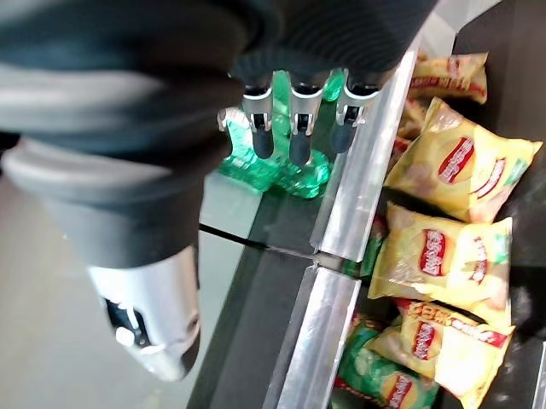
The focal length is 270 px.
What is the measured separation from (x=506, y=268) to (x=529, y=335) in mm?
88

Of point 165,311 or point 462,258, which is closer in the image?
point 165,311

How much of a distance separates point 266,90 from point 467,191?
1.405ft

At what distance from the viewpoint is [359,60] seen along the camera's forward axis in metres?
0.085

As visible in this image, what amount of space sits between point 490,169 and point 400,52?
0.459 m

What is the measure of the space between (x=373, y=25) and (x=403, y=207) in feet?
1.506

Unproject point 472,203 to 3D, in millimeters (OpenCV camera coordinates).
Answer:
(336, -23, 428)

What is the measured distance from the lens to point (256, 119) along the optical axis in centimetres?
17.4

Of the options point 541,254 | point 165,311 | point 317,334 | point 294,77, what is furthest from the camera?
point 541,254

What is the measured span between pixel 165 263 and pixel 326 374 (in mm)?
238

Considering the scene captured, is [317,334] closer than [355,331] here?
Yes

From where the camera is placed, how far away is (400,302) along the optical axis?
0.428m

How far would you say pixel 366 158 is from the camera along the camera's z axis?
0.281 metres

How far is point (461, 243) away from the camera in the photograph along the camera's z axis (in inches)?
16.05

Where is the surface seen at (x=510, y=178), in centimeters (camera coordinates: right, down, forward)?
(38.5, -6.0, 41.3)

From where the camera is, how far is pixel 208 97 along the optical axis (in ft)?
0.176

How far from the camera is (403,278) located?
0.419 m

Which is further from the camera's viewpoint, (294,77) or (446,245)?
(446,245)

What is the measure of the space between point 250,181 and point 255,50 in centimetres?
33.8

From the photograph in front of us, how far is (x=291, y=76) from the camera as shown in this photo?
0.452 feet

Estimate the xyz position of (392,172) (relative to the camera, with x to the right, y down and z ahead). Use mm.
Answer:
(227, -77, 463)

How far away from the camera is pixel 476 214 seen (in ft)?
1.404

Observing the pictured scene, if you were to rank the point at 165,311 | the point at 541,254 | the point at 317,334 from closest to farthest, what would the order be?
the point at 165,311
the point at 317,334
the point at 541,254
